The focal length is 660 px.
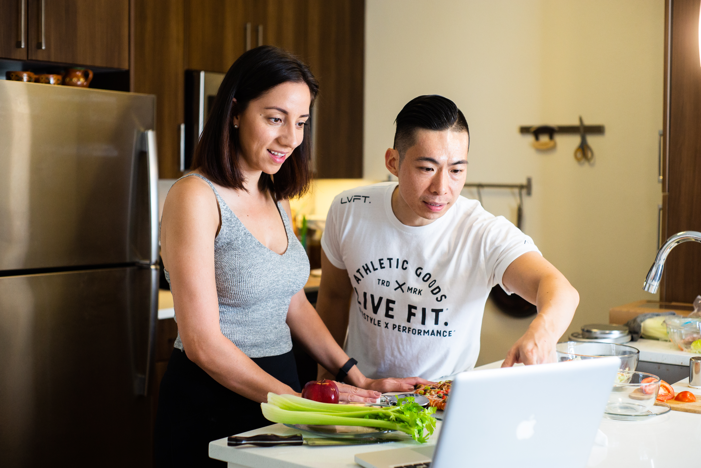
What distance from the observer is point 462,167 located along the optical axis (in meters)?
1.54

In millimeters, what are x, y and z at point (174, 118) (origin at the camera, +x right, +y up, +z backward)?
(-793, 518, -2992)

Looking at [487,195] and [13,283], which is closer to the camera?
[13,283]

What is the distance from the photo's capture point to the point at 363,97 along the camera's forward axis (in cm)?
400

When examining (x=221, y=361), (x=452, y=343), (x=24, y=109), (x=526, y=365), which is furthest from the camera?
(x=24, y=109)

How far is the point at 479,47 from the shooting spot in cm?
354

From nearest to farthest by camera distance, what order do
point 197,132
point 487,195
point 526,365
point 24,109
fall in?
point 526,365 < point 24,109 < point 197,132 < point 487,195

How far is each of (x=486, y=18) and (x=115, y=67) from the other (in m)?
1.93

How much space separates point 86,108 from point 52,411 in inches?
41.3

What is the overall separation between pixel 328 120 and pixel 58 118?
1767mm

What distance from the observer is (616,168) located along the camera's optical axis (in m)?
3.16

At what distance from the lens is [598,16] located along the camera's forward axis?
3162mm

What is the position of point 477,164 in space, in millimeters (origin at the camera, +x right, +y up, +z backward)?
(686, 377, -3586)

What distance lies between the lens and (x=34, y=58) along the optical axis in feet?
7.77

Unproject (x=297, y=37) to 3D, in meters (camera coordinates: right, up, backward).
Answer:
(-0.28, 1.05, -3.55)

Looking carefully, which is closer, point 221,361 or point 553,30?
point 221,361

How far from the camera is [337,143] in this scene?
3832 millimetres

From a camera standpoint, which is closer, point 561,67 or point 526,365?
point 526,365

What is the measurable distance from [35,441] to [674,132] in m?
2.59

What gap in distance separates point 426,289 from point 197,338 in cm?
60

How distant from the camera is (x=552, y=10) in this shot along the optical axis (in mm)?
3305

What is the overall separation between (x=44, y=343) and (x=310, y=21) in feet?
7.28

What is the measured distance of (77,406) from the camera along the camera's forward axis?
2.34m
